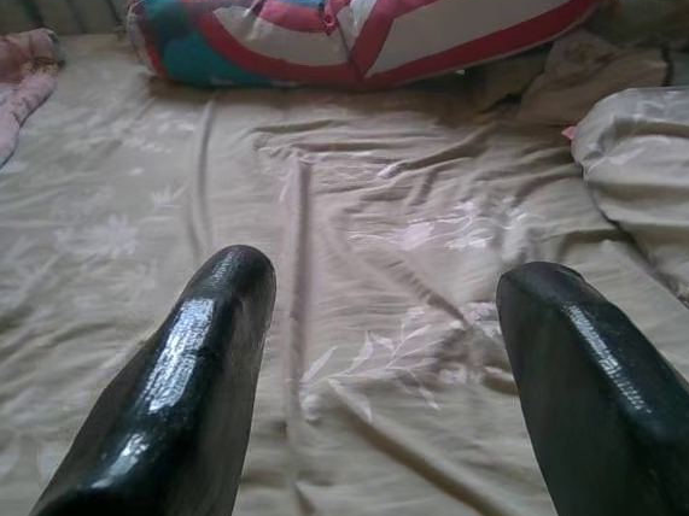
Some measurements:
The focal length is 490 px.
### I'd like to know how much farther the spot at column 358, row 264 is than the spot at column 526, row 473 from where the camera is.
About 214mm.

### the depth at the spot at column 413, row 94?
About 896mm.

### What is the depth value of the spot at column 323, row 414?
About 411mm.

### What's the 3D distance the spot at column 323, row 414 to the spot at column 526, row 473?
About 163mm.

